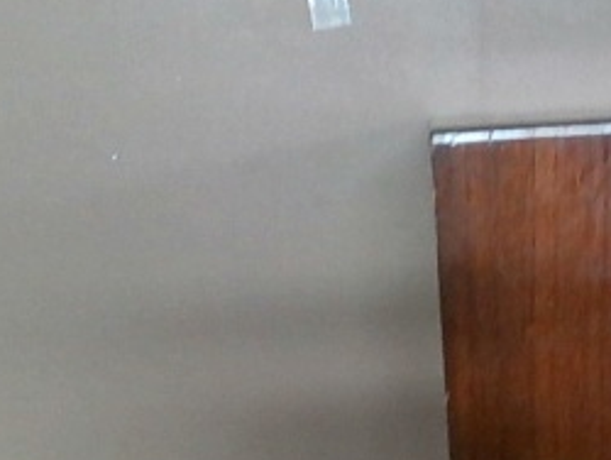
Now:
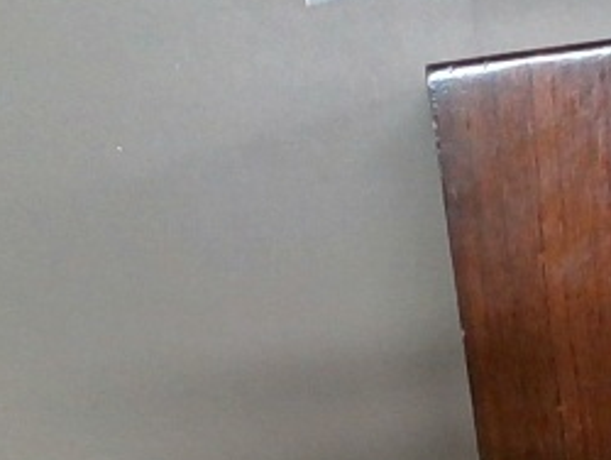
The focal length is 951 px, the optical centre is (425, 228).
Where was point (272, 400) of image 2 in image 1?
[250, 417]
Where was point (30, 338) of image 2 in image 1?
[12, 339]
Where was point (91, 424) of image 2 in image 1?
[68, 428]
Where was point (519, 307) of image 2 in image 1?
[504, 376]
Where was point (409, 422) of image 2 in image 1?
[385, 449]
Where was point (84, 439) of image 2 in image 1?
[59, 442]
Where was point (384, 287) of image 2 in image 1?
[370, 315]
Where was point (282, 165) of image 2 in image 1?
[277, 186]
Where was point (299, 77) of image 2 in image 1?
[300, 100]
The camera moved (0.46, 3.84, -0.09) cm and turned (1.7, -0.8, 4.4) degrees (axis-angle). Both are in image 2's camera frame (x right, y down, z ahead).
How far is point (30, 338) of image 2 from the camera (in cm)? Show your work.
Match in image 1: (12, 339)
Lens distortion: small
Corrected for the turn = (12, 339) rotated by (-1.7, 0.8, -4.4) degrees = (37, 398)
Shift in y = 398 - 338 = 60 px
Pixels from centre = 398 - 228 = 170 px
Depth = (focal length * move down - pixels from centre * move ahead) / shift = (951 * 3.84 - 170 * (-0.09)) / 60 = (3651.84 - (-15.3)) / 60 = 3667.14 / 60 = 61.1 cm
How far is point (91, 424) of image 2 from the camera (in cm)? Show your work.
Match in image 1: (68, 428)
Lens distortion: small
Corrected for the turn = (68, 428) rotated by (-1.7, 0.8, -4.4) degrees = (98, 483)
Shift in y = 483 - 424 = 59 px
Pixels from centre = 483 - 228 = 255 px
Depth = (focal length * move down - pixels from centre * move ahead) / shift = (951 * 3.84 - 255 * (-0.09)) / 59 = (3651.84 - (-22.95)) / 59 = 3674.79 / 59 = 62.3 cm
